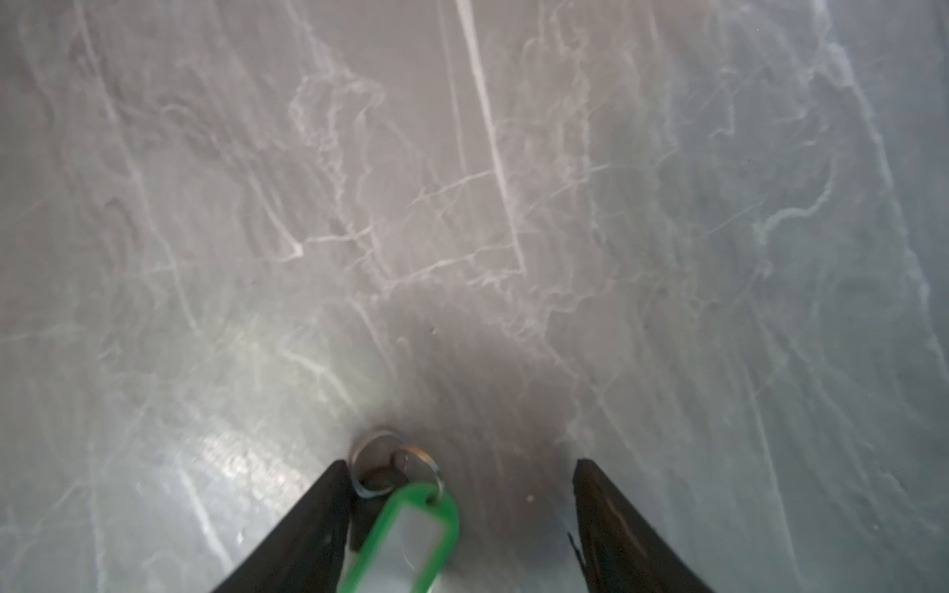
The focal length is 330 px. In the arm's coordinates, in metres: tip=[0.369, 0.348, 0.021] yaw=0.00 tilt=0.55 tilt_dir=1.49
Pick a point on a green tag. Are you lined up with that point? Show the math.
Green tag: at (410, 542)
Where the gripper would land: (458, 465)
Gap right in the picture ~ -0.013 m
Gap up in the picture ~ -0.016 m
Picture right, in the arm's axes = (cos(yaw), sin(yaw)) = (cos(0.00), sin(0.00)) = (1.000, 0.000)
Picture up, in the arm's axes = (-sin(yaw), cos(yaw)) = (0.000, 1.000)
Move = gap right * picture right + gap up * picture up = -0.013 * (1.000, 0.000) + (-0.016) * (0.000, 1.000) = (-0.013, -0.016) m
New position = tip + move = (0.369, 0.348) + (-0.013, -0.016) = (0.356, 0.332) m
Distance to move = sqrt((-0.013)**2 + (-0.016)**2) = 0.021 m
Lined up (within 0.02 m)? 0.021 >= 0.02, so no
